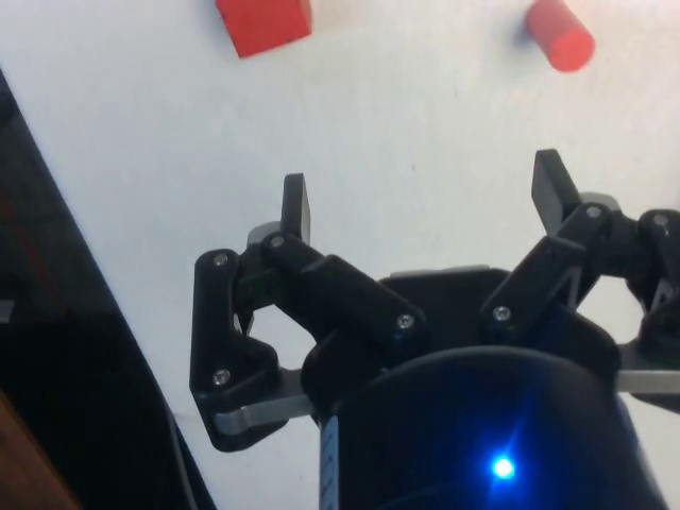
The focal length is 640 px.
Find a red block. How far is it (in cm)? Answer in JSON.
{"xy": [260, 26], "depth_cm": 40.3}
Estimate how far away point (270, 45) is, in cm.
41.1
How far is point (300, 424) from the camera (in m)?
0.74
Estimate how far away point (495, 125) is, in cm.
50.7
